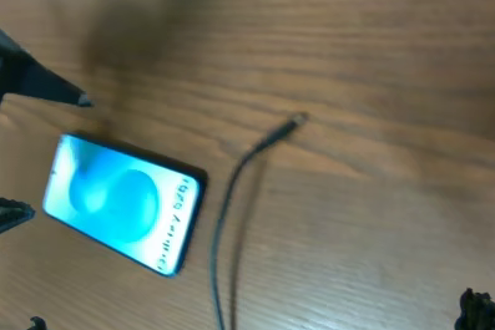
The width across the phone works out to eight centimetres.
